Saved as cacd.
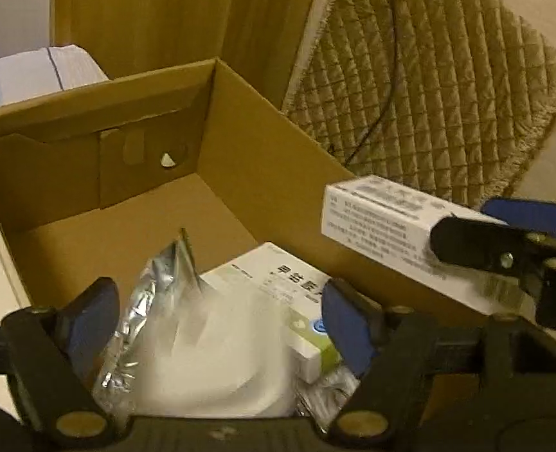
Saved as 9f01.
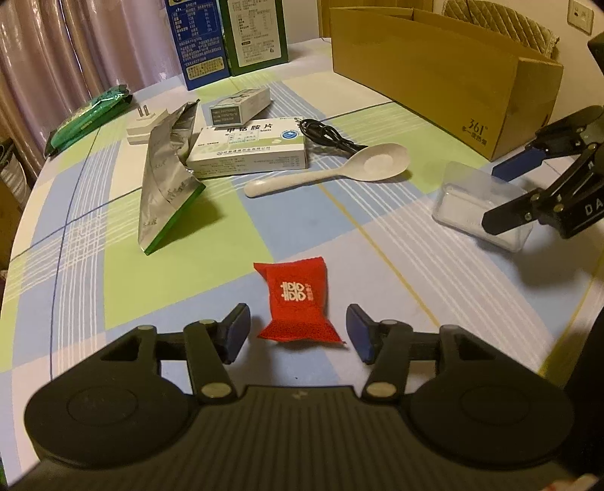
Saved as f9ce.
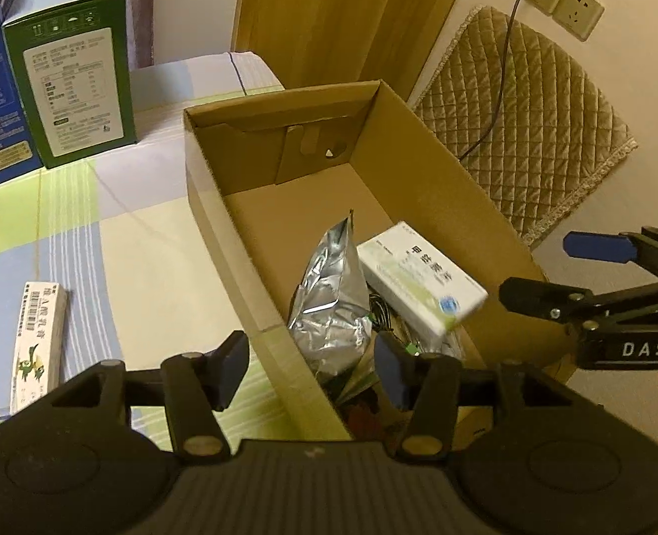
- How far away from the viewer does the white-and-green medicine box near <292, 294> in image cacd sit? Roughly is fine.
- 0.34 metres
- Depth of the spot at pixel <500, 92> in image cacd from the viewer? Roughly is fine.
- 0.59 metres
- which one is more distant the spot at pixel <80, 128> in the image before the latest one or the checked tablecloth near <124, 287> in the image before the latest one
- The spot at pixel <80, 128> in the image before the latest one
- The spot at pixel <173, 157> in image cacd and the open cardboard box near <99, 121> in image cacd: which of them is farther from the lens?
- The spot at pixel <173, 157> in image cacd
